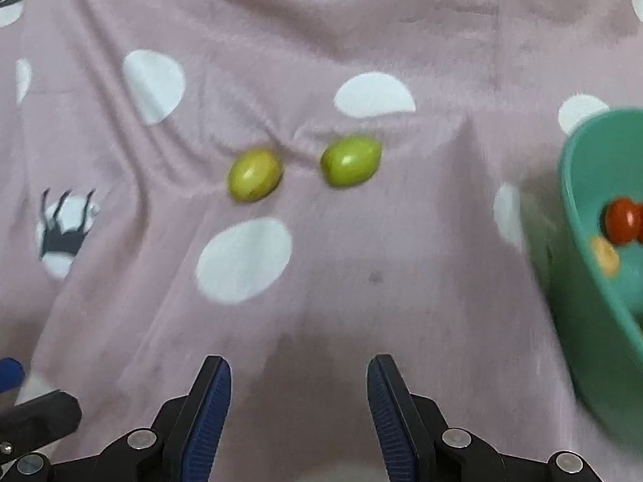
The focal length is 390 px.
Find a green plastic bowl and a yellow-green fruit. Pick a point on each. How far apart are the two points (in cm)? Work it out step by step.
Green plastic bowl: at (602, 348), depth ~ 10.5 cm
Yellow-green fruit: at (253, 176), depth ~ 27.8 cm
Difference across the image ~ 16.9 cm
Depth difference = 27.8 - 10.5 = 17.3 cm
Straight-line distance = sqrt(difference across the image**2 + depth difference**2) = sqrt(16.9**2 + 17.3**2) = 24.2 cm
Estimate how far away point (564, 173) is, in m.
0.134
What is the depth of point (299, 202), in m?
0.284
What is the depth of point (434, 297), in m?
0.202
